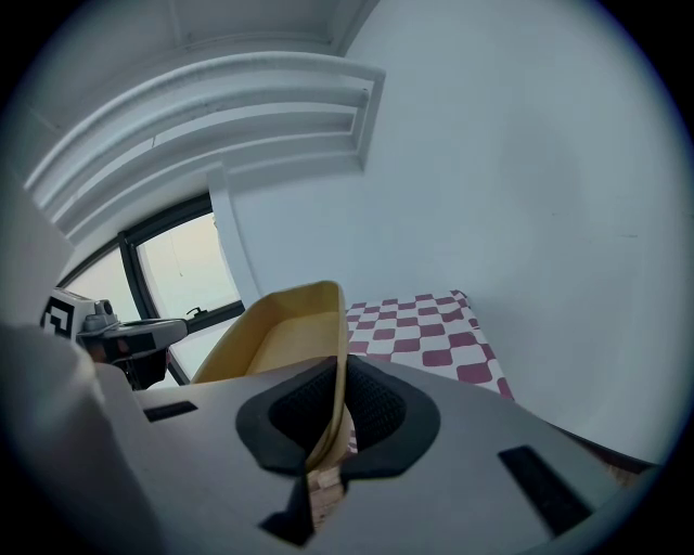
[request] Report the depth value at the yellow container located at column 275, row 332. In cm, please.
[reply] roughly 17.6 cm
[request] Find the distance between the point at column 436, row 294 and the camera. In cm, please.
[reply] roughly 75.1 cm
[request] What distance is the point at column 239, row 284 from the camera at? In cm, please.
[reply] roughly 83.3 cm
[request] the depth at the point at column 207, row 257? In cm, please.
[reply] roughly 102.3 cm
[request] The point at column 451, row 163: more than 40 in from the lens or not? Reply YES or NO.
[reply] NO
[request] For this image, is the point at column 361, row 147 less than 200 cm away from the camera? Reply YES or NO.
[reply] YES
